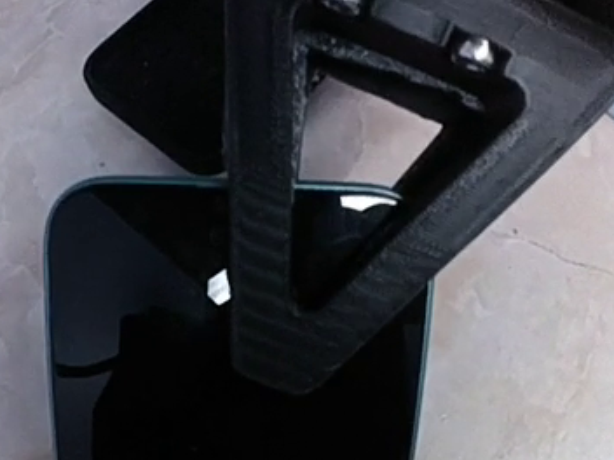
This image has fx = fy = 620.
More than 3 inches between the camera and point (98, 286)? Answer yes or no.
Yes.

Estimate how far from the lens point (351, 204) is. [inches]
4.0 inches from the camera.

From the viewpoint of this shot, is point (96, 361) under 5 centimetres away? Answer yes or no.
No.

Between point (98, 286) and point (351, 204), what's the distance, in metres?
Straight line: 0.048 metres.

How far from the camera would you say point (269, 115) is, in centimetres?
It's 9.2 centimetres away.

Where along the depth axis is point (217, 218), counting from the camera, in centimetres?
I'd estimate 10.7 centimetres.

